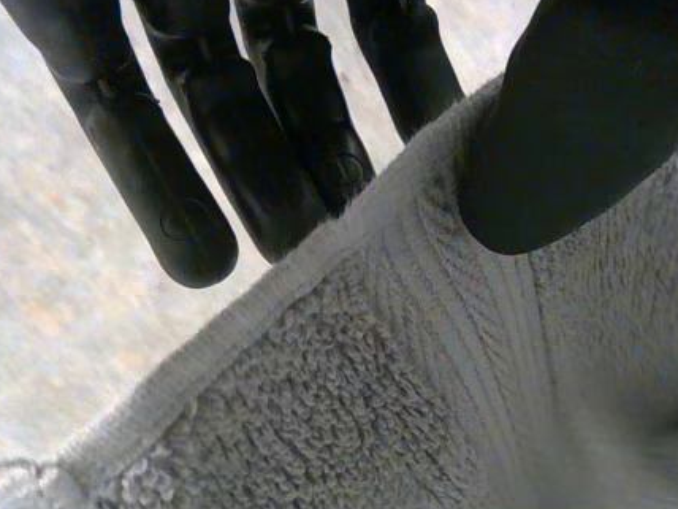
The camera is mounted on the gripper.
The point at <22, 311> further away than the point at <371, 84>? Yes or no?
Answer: no
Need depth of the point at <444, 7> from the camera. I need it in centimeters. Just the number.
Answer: 76.4
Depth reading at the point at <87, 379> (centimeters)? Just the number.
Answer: 64.5
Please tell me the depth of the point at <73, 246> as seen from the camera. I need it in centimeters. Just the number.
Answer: 63.0
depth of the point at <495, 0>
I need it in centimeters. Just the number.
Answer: 79.1
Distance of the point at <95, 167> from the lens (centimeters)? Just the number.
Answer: 63.2
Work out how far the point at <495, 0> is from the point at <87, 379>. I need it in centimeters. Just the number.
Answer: 65.8
